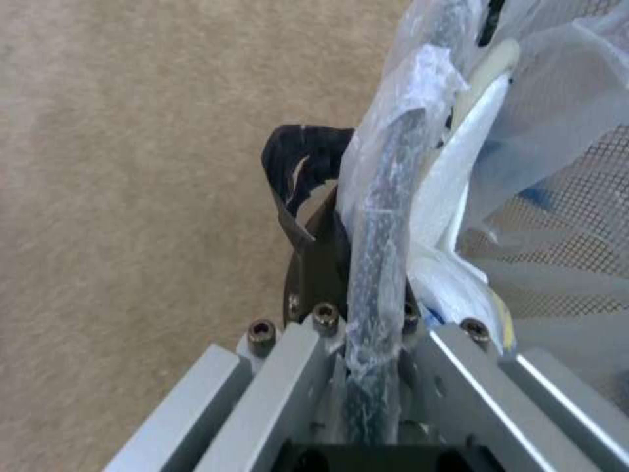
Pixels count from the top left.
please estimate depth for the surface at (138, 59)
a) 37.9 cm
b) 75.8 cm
a
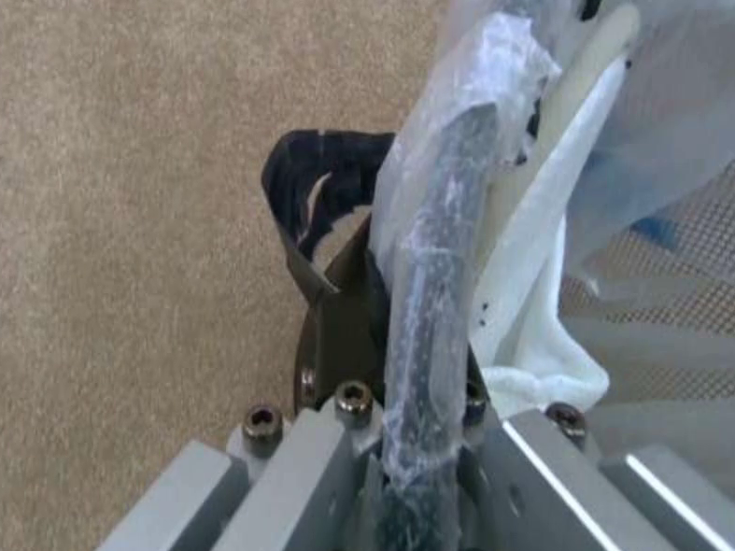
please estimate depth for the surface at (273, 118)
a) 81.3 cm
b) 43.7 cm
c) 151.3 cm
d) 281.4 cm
b
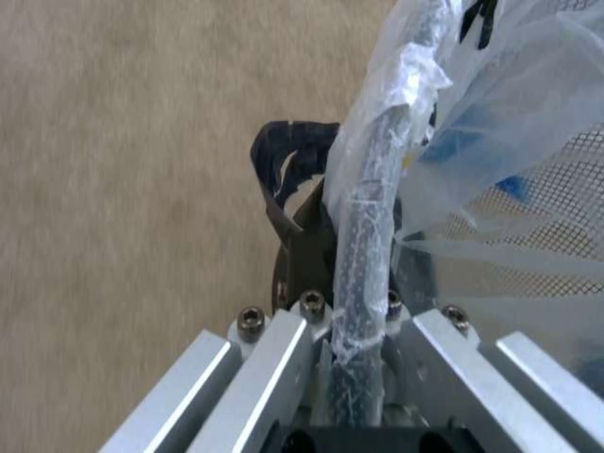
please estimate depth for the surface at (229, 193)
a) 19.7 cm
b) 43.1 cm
b
